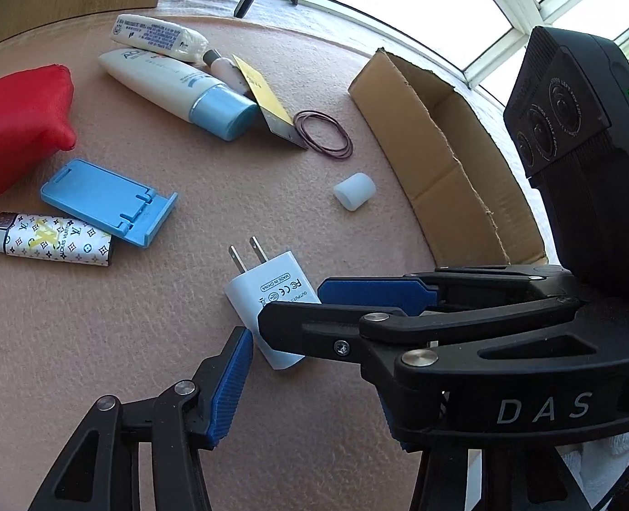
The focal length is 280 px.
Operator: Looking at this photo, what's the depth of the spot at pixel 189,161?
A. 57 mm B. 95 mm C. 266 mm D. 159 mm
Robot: D.
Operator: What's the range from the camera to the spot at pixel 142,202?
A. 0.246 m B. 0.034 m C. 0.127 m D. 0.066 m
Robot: C.
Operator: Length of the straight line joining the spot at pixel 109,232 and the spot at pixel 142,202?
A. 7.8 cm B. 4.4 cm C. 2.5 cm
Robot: C.
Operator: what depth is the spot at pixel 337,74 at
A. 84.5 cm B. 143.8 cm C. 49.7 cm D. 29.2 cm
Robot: D.
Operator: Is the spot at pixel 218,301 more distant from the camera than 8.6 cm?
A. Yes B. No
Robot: A.
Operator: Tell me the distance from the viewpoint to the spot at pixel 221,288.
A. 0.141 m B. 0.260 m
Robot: A.
